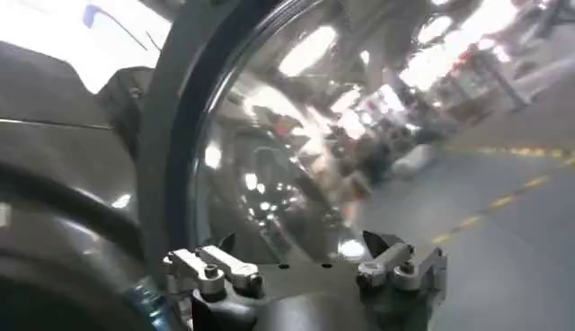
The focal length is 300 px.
Prompt: From the camera's point of view, is the point at (80, 174) more than 700mm away?
Response: no

Prompt: From the camera's point of view, is the point at (14, 56) more than 600mm away?
Response: no

Prompt: From the camera's point of view, is the point at (20, 136) more than 800mm away?
Response: no

Prompt: From the camera's point of view, is the point at (44, 173) more than 700mm away?
Response: no

Prompt: From the camera's point of view, is the point at (30, 83) more than 800mm away?
Response: no

Prompt: From the camera's point of view, is the point at (137, 93) more than 800mm away?
Response: no

Prompt: What is the depth value of the point at (46, 71) in mm? Tell me briefly.
Response: Along the camera's viewing axis, the point at (46, 71) is 420mm out.

